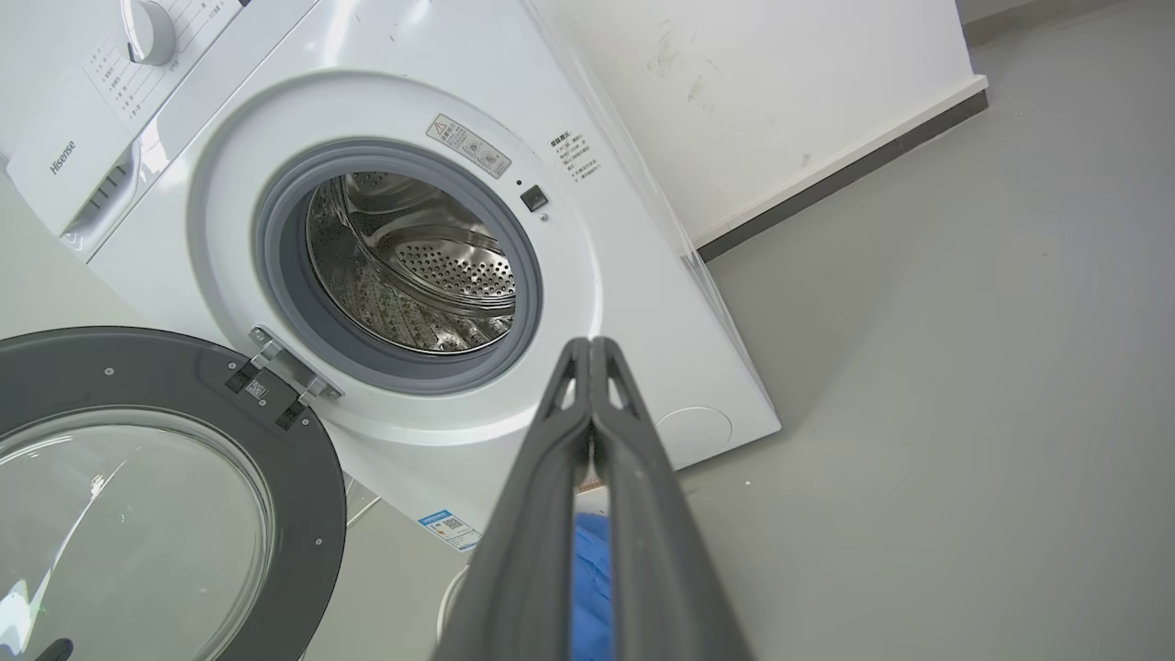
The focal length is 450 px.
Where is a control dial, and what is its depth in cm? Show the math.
Location: (147, 28)
Edges: (127, 35), (174, 26)
Span in the image = sqrt((174 - 127)^2 + (35 - 26)^2) = 48 px
Real span ≈ 4.4 cm
Depth = focal length * real span / span in the image = 450 * 4.4 / 48 = 41.3 cm
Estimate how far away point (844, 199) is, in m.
1.002
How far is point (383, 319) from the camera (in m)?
0.871
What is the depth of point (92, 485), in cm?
42.4
